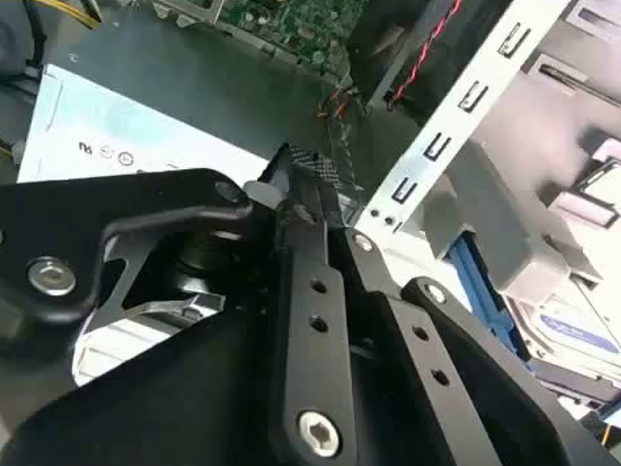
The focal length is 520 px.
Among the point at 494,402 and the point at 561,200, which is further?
the point at 561,200

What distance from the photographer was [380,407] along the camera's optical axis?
0.085 m

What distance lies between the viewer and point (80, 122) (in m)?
0.203

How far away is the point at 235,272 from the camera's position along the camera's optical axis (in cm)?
11.2

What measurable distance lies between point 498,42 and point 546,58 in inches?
6.94

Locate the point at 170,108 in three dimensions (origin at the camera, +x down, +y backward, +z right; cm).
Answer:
(-5.2, -21.0, -5.8)

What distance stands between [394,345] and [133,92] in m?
0.161

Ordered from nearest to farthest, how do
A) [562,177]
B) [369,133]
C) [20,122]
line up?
[369,133], [20,122], [562,177]

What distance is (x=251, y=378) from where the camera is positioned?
3.04 inches

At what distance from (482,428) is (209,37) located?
278mm

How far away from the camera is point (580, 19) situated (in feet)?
1.035

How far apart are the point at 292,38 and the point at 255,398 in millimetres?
288

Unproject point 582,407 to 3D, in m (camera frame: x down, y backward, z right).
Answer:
(0.101, -0.318, 0.156)

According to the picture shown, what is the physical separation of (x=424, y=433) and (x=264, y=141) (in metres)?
0.172

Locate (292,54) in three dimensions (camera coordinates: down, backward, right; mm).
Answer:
(-114, -329, -12)

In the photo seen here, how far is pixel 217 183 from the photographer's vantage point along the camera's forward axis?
0.112 m

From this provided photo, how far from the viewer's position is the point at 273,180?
153 mm

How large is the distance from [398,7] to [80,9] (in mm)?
202

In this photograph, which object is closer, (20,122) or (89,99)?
(89,99)

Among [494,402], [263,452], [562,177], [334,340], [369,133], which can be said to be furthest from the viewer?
[562,177]

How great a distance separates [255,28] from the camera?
316 millimetres

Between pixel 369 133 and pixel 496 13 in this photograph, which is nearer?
pixel 496 13

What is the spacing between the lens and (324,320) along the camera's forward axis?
8.6 centimetres
